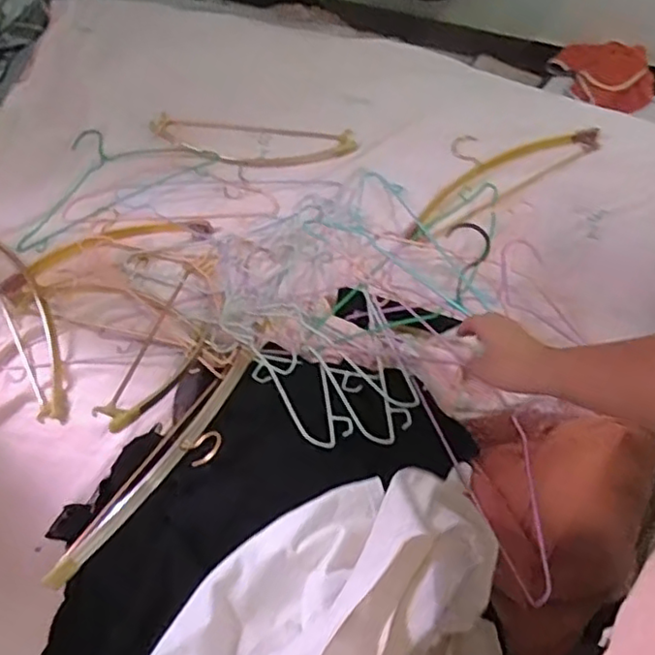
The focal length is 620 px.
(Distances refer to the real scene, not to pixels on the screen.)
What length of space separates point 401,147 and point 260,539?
683mm

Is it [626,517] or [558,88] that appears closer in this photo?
[626,517]

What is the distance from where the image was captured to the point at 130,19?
46.97 inches

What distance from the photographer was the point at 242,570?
62.7 cm

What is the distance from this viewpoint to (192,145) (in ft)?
3.635

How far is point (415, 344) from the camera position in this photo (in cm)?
89.2

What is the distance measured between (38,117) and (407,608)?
42.99 inches

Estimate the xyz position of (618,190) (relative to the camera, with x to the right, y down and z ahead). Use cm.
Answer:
(44.7, -21.0, 94.5)

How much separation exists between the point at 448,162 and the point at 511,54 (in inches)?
28.05

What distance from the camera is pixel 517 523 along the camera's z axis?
732 millimetres

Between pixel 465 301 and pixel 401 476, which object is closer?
pixel 401 476

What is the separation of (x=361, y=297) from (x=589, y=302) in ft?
1.117

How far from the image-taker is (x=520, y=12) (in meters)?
1.457

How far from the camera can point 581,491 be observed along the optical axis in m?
0.754

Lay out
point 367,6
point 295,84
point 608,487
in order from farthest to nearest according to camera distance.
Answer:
point 367,6
point 295,84
point 608,487

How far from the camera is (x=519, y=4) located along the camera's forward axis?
143.8cm

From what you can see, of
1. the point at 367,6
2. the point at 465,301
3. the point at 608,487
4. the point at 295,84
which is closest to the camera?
the point at 608,487

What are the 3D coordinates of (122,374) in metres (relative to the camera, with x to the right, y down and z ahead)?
(-0.314, 0.072, 0.957)

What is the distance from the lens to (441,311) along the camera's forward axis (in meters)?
0.879

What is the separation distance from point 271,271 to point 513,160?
0.428 metres

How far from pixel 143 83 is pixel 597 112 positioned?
2.679ft

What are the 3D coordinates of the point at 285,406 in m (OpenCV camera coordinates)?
(-0.053, 0.100, 0.780)

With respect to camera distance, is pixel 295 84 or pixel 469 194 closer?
pixel 469 194
